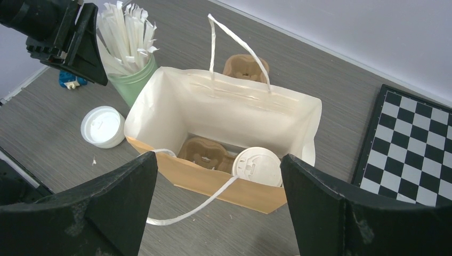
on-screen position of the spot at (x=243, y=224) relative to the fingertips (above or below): below
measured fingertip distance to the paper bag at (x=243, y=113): 22.0 cm
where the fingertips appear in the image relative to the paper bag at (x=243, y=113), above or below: below
